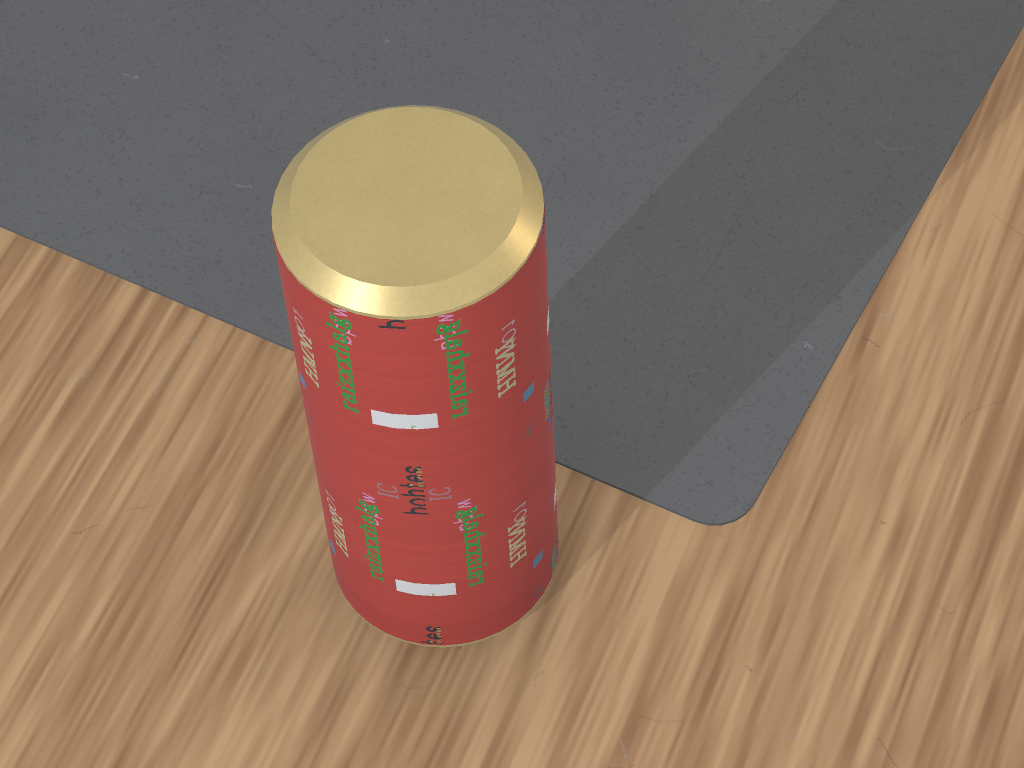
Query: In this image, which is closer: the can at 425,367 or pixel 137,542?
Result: The can at 425,367.
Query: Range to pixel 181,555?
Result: 595 mm.
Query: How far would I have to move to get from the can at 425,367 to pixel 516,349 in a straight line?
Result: 21 mm.
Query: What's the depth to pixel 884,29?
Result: 683 mm.
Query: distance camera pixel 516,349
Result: 495 mm.
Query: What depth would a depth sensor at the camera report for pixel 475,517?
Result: 532 mm.
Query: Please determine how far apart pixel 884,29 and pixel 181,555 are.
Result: 243 mm.
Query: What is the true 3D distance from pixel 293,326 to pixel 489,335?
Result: 42 mm.
